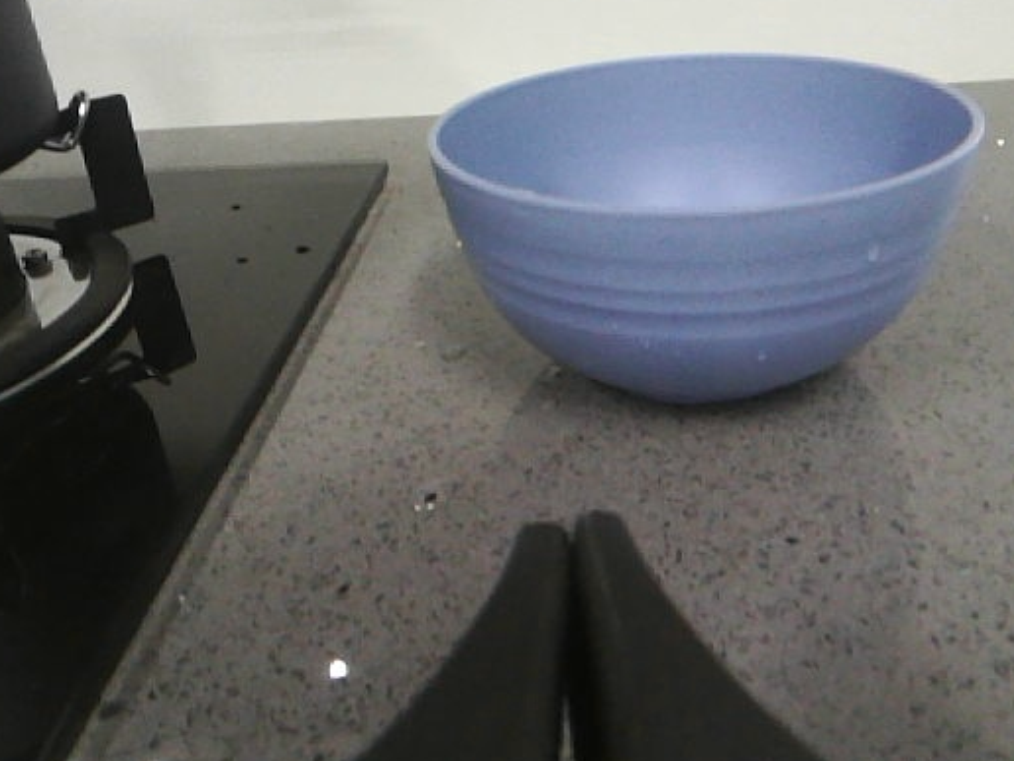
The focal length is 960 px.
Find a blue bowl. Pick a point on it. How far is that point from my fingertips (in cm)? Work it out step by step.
Where the fingertips would meet: pixel (583, 589), depth ≈ 11.7 cm
Blue bowl: pixel (706, 221), depth ≈ 20.2 cm
Ahead = object depth - fingertip depth = 20.2 - 11.7 = 8.5 cm
Right of the fingertips ≈ 2.6 cm
Down from the fingertips ≈ -5.4 cm
Total distance = √(ahead² + right² + down²) = √(8.5² + 2.6² + (-5.4)²) = 10.4 cm
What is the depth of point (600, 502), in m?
0.237
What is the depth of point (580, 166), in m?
0.327
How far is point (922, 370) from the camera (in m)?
0.283
